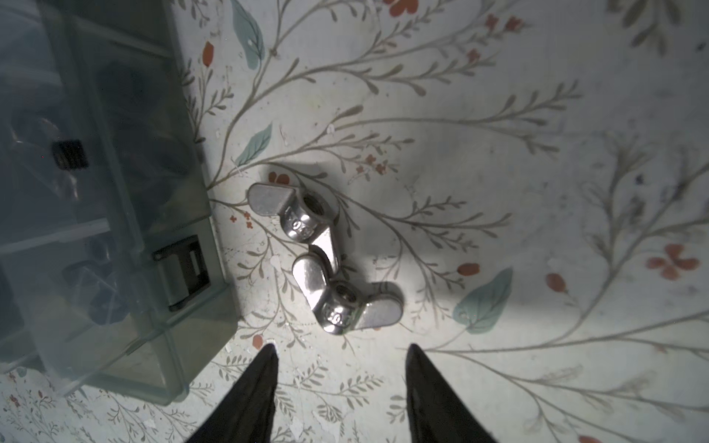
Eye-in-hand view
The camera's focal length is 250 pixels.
In camera coordinates, the nuts @ column 338, row 310 have a depth of 0.11 m.
The point at column 267, row 363 lies at roughly 0.08 m from the camera.
The camera's distance to the point at column 341, row 144 comes out to 0.11 m.
From the viewpoint of this photo, the point at column 503, row 165 is 0.09 m away.
